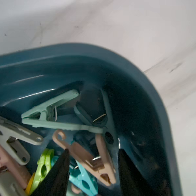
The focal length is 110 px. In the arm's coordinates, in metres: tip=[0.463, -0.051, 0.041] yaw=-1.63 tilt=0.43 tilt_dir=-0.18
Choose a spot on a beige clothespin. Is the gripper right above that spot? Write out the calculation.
Beige clothespin: at (84, 155)
Spot straight below the gripper: (93, 145)
Gap right in the picture ≈ -0.009 m
Gap up in the picture ≈ -0.004 m
Picture right, in the arm's axes = (cos(yaw), sin(yaw)) = (cos(-1.63), sin(-1.63)) = (-0.059, -0.998)
Picture up, in the arm's axes = (-sin(yaw), cos(yaw)) = (0.998, -0.059)
Move = gap right × picture right + gap up × picture up = -0.009 × (-0.059, -0.998) + (-0.004) × (0.998, -0.059) = (-0.003, 0.009) m
Target = tip + move = (0.463, -0.051) + (-0.003, 0.009) = (0.460, -0.042) m
Length of the move = √((-0.003)² + 0.009²) = 0.009 m
Lined up (within 0.02 m)? 0.009 < 0.02, so yes
